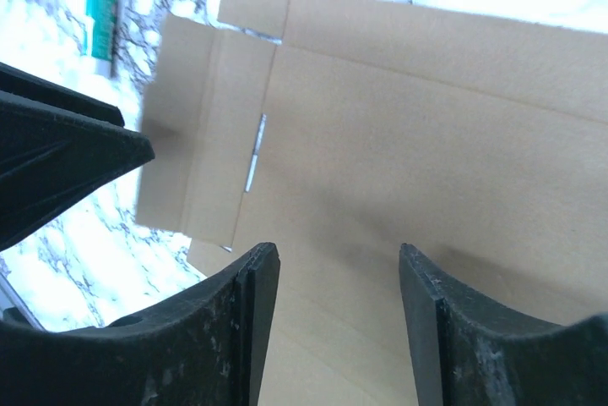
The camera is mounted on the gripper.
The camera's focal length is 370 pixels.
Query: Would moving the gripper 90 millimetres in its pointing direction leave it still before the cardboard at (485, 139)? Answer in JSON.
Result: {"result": false}
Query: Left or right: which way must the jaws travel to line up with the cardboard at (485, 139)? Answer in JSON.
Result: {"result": "right"}
